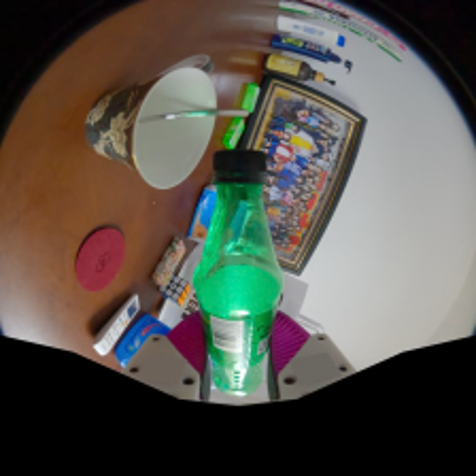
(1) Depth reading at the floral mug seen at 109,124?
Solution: Approximately 3.2 inches
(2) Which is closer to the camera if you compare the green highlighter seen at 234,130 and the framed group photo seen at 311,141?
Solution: The green highlighter
